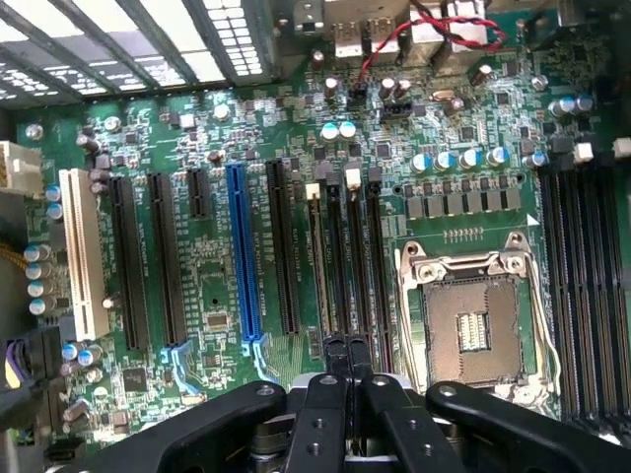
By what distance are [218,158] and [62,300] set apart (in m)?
0.112

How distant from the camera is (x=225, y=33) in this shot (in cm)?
15.0

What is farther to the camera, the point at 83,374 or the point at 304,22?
the point at 83,374

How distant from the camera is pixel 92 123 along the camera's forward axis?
205 millimetres

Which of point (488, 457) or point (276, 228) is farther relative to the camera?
point (276, 228)

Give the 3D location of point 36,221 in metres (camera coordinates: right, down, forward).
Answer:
(-0.148, -0.011, 0.205)

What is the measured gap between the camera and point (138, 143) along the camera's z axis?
0.673 ft

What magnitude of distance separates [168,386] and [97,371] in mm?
38

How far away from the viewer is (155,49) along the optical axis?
16.1cm

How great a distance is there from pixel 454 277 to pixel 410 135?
3.10 inches

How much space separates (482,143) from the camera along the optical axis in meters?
0.206

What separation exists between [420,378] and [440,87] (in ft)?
0.510

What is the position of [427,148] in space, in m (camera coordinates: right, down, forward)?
(0.060, -0.049, 0.206)

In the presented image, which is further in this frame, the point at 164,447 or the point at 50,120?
the point at 50,120

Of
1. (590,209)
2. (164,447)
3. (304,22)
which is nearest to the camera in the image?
(164,447)

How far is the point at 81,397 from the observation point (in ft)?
0.676

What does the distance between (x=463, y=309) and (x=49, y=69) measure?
22.8cm

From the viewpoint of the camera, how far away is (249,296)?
0.641ft

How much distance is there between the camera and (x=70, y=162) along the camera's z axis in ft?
0.671

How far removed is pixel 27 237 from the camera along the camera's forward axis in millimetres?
205

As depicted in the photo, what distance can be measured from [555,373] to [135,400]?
0.732 feet

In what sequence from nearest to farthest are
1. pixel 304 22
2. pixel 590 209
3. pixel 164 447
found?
pixel 164 447
pixel 304 22
pixel 590 209

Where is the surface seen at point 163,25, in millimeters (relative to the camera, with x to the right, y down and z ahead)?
(-57, -82, 146)
